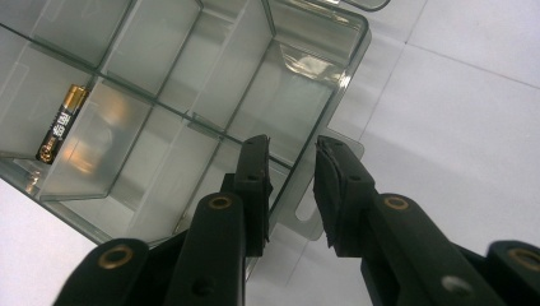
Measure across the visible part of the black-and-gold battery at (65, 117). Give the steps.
Real size ≈ 4.7 cm
Edge pixels: (43, 161), (81, 87)
Apparent size = √((81 − 43)² + (161 − 87)²) = 83 px
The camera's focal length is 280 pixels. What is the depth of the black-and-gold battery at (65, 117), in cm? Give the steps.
Distance from the camera = focal length × real size ÷ apparent size = 280 × 4.7 ÷ 83 = 15.9 cm
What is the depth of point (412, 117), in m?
0.137
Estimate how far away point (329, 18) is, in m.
0.112
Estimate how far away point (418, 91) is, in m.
0.138
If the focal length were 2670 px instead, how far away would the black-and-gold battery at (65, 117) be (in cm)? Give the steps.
Distance from the camera = focal length × real size ÷ apparent size = 2670 × 4.7 ÷ 83 = 151.2 cm
